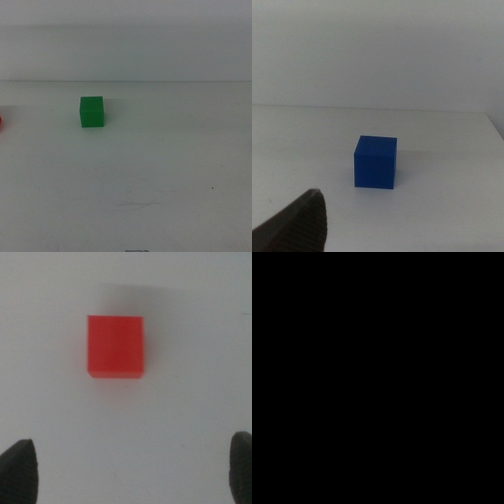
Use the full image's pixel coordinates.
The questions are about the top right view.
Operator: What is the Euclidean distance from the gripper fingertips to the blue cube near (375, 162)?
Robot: 282mm
